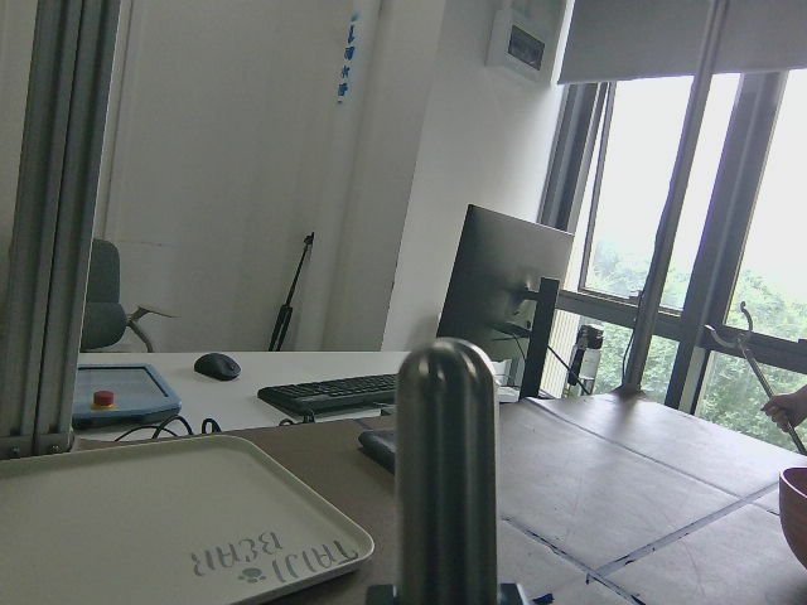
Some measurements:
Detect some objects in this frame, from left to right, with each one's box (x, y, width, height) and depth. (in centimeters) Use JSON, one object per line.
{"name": "beige plastic tray", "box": [0, 436, 373, 169], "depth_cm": 51.8}
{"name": "black computer mouse", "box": [194, 353, 47, 28], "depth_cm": 126.8}
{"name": "black keyboard", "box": [257, 374, 139, 42], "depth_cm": 124.0}
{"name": "black computer monitor", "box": [438, 204, 134, 193], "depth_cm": 125.6}
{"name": "white wall box", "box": [487, 9, 59, 72], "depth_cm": 269.4}
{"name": "brown bowl", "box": [779, 468, 28, 99], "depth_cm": 67.5}

